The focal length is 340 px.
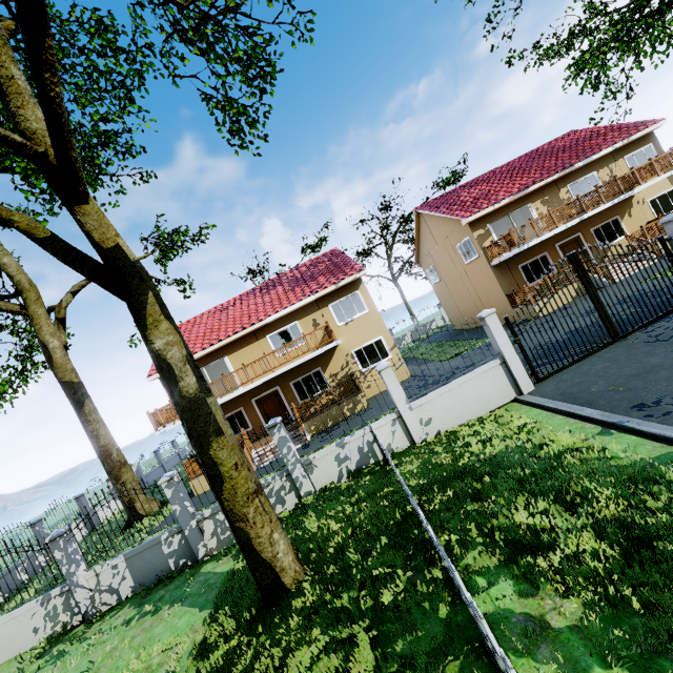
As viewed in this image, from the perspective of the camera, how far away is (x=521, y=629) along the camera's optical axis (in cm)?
335

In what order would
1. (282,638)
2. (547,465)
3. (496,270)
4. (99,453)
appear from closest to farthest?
(282,638), (547,465), (99,453), (496,270)

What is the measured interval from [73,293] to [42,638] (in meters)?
16.6

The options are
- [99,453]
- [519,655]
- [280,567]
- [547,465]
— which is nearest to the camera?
[519,655]

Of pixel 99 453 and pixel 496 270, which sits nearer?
pixel 99 453

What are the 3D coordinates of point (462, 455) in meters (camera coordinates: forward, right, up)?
(7.50, 2.80, -2.66)

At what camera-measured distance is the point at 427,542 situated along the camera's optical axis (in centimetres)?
520

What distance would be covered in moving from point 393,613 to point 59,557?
9539 millimetres

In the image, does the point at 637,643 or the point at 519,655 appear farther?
the point at 519,655

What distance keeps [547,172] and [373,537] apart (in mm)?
22801

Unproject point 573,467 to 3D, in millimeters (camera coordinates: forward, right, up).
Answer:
(5305, 3738, -2064)

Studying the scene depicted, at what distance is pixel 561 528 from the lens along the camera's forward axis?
15.1 feet

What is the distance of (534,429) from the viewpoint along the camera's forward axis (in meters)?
7.34

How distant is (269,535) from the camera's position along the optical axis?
18.5 feet

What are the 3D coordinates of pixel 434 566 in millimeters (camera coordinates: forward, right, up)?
(4676, 1366, -3193)

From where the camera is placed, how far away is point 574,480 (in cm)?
505

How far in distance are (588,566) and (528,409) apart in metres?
5.31

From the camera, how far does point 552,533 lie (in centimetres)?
460

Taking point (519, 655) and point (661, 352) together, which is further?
point (661, 352)

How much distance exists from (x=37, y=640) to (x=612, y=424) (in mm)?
14672

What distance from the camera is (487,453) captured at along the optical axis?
22.6ft

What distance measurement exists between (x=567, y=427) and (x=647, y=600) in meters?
4.22

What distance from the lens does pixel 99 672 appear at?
20.1 feet
